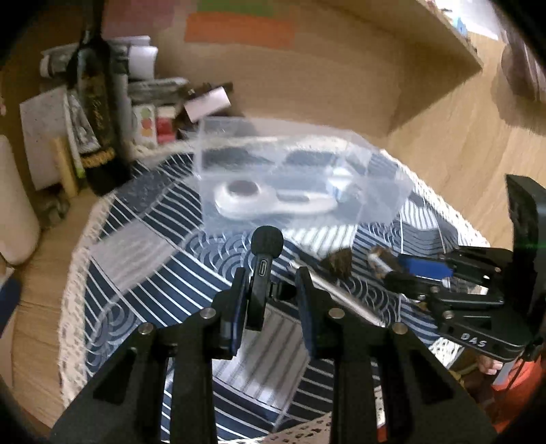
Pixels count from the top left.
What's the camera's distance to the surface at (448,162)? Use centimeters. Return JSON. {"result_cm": 31.8}
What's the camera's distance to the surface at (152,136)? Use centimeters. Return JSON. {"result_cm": 26.4}
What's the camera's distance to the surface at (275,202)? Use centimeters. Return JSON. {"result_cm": 19.5}
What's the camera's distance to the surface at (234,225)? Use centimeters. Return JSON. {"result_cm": 20.4}
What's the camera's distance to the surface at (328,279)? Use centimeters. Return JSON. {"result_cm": 19.0}
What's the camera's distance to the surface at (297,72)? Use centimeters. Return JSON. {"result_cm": 34.4}
